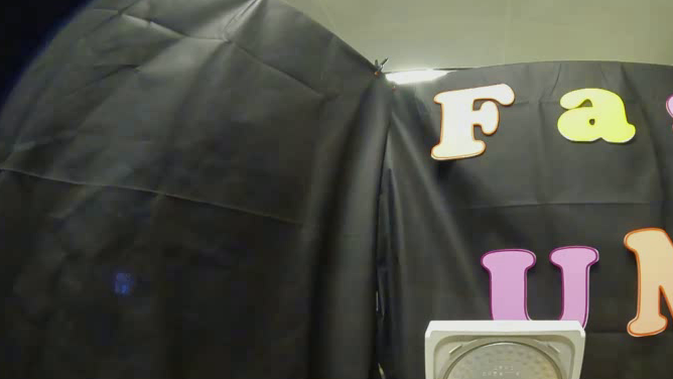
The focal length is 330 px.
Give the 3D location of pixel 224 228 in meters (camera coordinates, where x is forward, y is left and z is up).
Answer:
(0.548, 0.202, -0.066)

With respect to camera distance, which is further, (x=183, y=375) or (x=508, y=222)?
(x=508, y=222)

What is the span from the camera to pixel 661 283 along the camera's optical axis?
0.413 metres

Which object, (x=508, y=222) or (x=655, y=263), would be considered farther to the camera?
(x=508, y=222)

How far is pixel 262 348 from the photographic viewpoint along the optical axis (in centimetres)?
53.4

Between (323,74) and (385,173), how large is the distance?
1.308 ft

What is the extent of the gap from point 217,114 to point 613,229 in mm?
914

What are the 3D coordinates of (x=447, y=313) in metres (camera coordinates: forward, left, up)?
(0.760, -0.289, -0.376)

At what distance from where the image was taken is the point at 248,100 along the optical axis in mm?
648

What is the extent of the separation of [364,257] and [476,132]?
0.559m

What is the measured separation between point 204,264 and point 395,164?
26.92 inches

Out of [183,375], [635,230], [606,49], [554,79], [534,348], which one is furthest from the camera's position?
[606,49]

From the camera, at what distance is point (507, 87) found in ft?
3.084

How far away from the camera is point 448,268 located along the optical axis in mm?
808

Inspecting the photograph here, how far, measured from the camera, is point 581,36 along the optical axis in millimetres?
1355

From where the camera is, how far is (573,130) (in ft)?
2.402

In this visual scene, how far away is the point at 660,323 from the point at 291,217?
0.897m

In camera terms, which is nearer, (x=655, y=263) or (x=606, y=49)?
(x=655, y=263)

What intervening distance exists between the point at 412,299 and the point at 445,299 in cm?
9.2

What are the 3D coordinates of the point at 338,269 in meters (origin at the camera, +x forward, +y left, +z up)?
(0.781, 0.000, -0.223)

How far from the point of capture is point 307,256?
27.69 inches

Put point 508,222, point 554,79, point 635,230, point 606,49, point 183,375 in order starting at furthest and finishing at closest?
point 606,49
point 554,79
point 508,222
point 635,230
point 183,375

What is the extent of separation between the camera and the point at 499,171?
831 millimetres
